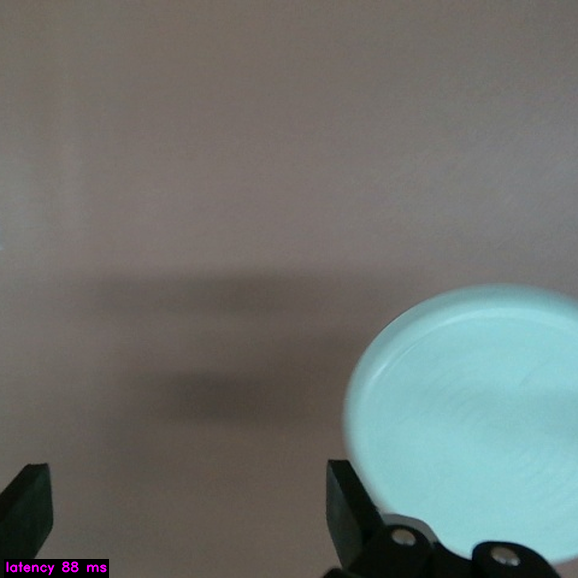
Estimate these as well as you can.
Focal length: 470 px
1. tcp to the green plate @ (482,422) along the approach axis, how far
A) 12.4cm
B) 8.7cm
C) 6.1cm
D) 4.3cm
A)
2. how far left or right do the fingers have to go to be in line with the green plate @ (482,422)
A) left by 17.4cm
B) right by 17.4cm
B)
